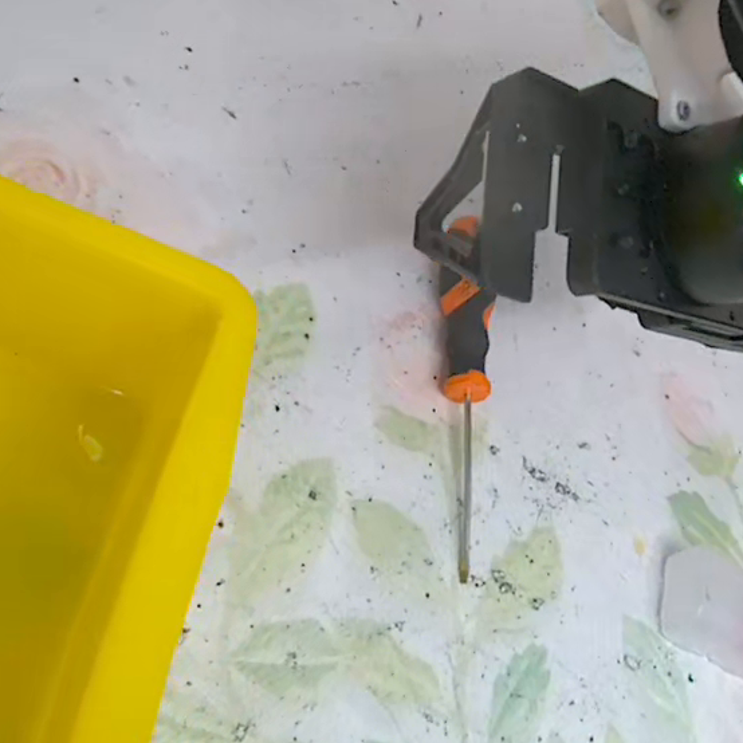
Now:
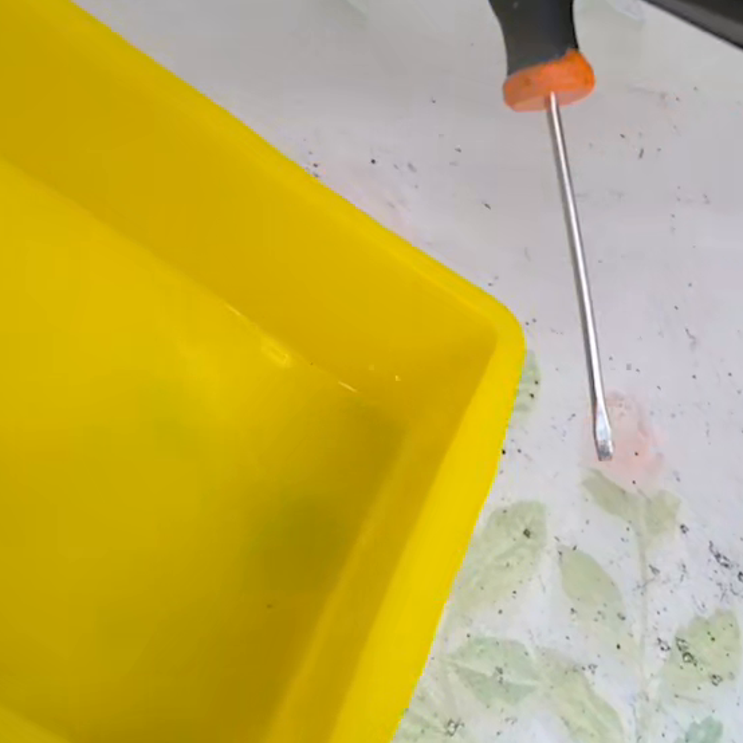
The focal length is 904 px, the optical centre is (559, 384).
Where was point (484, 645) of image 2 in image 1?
[272, 632]
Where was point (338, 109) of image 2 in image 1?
[18, 17]
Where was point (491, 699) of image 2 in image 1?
[285, 689]
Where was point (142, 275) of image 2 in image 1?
out of view
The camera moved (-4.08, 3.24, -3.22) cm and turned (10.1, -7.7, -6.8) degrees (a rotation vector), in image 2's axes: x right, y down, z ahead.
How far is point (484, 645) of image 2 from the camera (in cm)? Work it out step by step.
In image 1: (272, 632)
Lens distortion: small, but non-square pixels can throw off triangulation
Depth by eye ≈ 33.1 cm
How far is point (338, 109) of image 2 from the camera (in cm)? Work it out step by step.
In image 1: (18, 17)
Lens distortion: small, but non-square pixels can throw off triangulation
Depth by eye ≈ 41.7 cm
